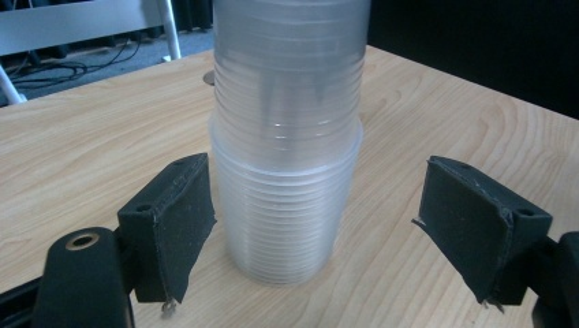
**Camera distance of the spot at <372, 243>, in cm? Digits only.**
20

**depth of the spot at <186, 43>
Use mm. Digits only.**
2007

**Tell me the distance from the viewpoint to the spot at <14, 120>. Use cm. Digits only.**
28

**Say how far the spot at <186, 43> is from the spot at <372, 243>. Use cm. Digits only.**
215

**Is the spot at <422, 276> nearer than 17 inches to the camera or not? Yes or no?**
yes

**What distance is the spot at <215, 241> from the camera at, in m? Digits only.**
0.20

